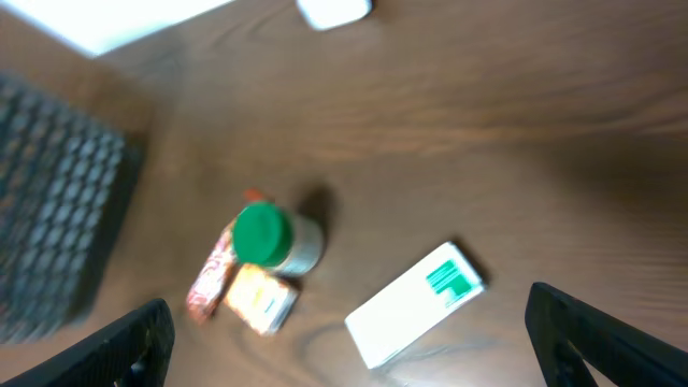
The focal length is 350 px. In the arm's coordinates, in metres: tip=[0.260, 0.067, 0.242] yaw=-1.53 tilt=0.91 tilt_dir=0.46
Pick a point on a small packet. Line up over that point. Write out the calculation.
Small packet: at (261, 296)
Spot straight below the gripper: (475, 327)
Gap right in the picture ≈ -0.220 m
Gap up in the picture ≈ 0.032 m
Picture right, in the arm's axes = (cos(yaw), sin(yaw)) = (cos(-1.53), sin(-1.53)) = (0.041, -0.999)
Picture up, in the arm's axes = (-sin(yaw), cos(yaw)) = (0.999, 0.041)
Move = gap right × picture right + gap up × picture up = -0.220 × (0.041, -0.999) + 0.032 × (0.999, 0.041) = (0.023, 0.221) m
New position = tip + move = (0.260, 0.067) + (0.023, 0.221) = (0.283, 0.288) m
Length of the move = √(0.023² + 0.221²) = 0.222 m
Lined up before moving (within 0.02 m)? 0.222 ≥ 0.02, so no
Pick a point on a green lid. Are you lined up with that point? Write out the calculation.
Green lid: at (263, 234)
Spot straight below the gripper: (475, 327)
Gap right in the picture ≈ -0.175 m
Gap up in the picture ≈ 0.083 m
Picture right, in the arm's axes = (cos(yaw), sin(yaw)) = (cos(-1.53), sin(-1.53)) = (0.041, -0.999)
Picture up, in the arm's axes = (-sin(yaw), cos(yaw)) = (0.999, 0.041)
Move = gap right × picture right + gap up × picture up = -0.175 × (0.041, -0.999) + 0.083 × (0.999, 0.041) = (0.076, 0.178) m
New position = tip + move = (0.260, 0.067) + (0.076, 0.178) = (0.336, 0.245) m
Length of the move = √(0.076² + 0.178²) = 0.194 m
Lined up (within 0.02 m)? 0.194 ≥ 0.02, so no
